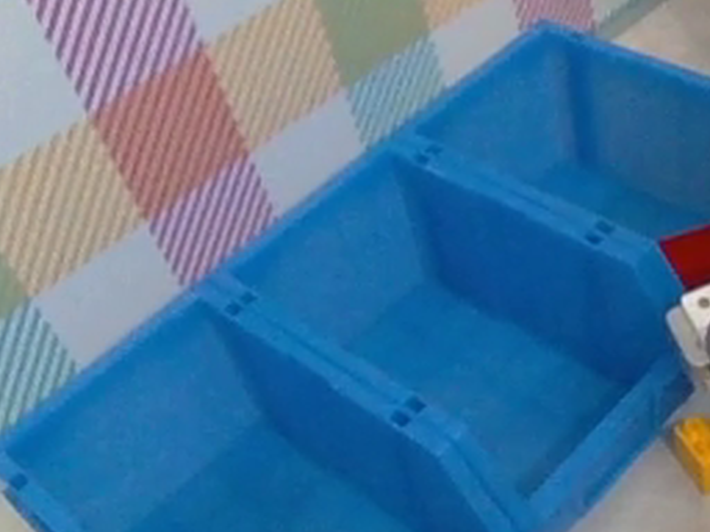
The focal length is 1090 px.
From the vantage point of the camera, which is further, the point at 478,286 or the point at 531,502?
the point at 478,286

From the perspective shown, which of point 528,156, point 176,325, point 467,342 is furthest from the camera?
point 528,156

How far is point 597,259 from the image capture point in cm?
58.8

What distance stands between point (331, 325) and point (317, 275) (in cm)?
4.2

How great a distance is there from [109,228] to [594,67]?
33.8 cm

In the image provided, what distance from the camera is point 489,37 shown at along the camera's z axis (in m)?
0.893

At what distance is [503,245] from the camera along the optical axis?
656 millimetres

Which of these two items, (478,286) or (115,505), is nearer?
(115,505)

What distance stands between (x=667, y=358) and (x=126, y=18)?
1.252 feet

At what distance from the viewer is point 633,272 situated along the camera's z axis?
0.570 metres

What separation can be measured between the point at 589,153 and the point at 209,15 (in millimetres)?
278

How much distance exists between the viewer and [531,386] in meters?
0.669

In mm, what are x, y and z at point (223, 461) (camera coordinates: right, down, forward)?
(-80, 122, 691)

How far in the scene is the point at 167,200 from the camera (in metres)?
0.764

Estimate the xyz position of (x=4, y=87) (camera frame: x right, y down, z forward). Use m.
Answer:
(-0.196, -0.100, 0.667)

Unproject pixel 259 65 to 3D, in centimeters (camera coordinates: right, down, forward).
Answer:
(-6.2, -13.5, 76.6)

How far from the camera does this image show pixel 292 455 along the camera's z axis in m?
0.678

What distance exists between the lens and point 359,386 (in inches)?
21.95

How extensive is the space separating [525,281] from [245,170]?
0.235 meters

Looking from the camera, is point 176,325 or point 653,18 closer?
point 176,325

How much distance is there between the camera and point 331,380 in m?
0.564

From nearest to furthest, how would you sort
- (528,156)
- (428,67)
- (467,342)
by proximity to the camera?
(467,342)
(528,156)
(428,67)

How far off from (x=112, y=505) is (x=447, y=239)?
0.850ft
